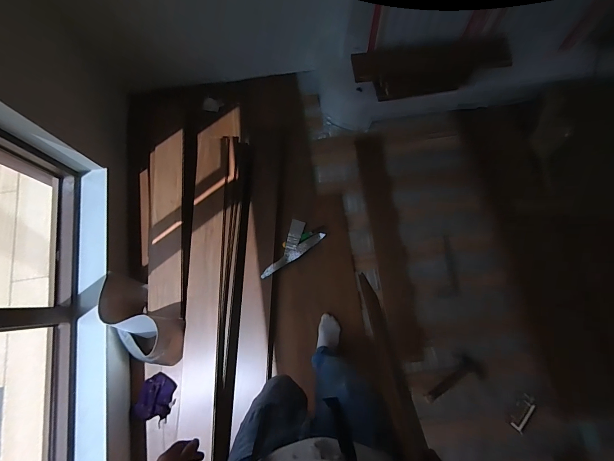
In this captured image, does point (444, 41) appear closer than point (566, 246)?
Yes

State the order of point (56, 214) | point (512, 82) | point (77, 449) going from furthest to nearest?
1. point (512, 82)
2. point (56, 214)
3. point (77, 449)

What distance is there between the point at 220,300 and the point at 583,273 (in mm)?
1490

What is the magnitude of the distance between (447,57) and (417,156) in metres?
0.41

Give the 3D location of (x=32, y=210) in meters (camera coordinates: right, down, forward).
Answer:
(-1.561, -0.114, 1.742)

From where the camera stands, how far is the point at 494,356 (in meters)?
1.29

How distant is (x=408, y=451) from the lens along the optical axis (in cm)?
48.0

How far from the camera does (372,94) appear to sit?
1339 millimetres

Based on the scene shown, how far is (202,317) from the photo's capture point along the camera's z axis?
119.5 cm

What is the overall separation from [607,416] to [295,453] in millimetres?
1360

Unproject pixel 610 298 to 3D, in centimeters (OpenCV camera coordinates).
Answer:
(115.3, 25.7, 116.2)

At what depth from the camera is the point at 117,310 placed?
4.001ft

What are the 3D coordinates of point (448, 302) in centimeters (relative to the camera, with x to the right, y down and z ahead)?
(62.7, 31.9, 136.0)

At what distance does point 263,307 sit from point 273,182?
567 mm

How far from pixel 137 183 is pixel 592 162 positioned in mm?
1994

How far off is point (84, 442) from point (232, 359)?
0.57 metres

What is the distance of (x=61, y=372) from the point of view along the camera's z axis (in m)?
1.13

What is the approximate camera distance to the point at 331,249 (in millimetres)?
1403

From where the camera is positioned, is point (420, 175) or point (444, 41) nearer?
point (444, 41)

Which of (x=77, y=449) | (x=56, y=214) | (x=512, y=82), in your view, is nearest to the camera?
(x=77, y=449)

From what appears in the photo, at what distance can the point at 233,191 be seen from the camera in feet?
4.33

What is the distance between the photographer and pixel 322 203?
1.45 meters

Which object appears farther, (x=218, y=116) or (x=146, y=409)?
(x=218, y=116)
